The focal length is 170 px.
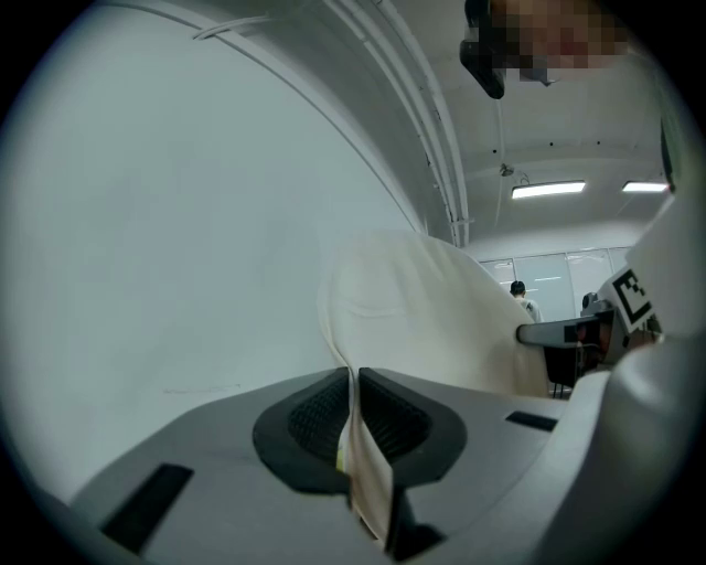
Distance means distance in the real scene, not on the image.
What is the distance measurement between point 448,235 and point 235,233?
12.495 feet

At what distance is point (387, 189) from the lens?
3.771ft

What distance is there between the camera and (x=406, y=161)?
2.040 m

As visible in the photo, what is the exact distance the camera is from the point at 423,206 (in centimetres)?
253.4

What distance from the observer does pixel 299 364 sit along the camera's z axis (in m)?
0.431

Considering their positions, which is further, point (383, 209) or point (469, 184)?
point (469, 184)

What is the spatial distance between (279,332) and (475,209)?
13.055ft

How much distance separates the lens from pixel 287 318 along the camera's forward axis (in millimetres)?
422

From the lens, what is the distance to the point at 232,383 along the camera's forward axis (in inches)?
11.09

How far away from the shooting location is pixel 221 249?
30.0 centimetres

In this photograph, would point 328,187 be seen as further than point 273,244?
Yes

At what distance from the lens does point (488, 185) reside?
7.272ft

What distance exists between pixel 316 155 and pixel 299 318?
623 millimetres

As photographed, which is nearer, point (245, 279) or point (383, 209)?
point (245, 279)

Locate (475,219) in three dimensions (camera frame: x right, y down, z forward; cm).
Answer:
(262.9, -138.5, 296.0)

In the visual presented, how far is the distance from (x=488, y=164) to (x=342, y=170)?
9.771ft

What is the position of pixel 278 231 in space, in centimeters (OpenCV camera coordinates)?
(-20.4, -14.4, 42.2)
